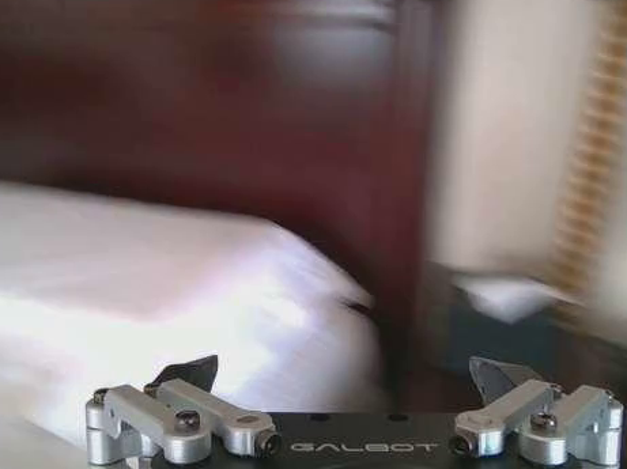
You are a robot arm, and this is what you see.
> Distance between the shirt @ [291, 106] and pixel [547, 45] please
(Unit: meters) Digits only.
can't see any shirt
> Point to the dark headboard, then give the depth in meters.
[165, 93], 0.93 metres
> How far off is pixel [452, 184] from whoever took this picture in meters? Digits only.
0.94
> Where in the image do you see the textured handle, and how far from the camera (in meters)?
no textured handle in view
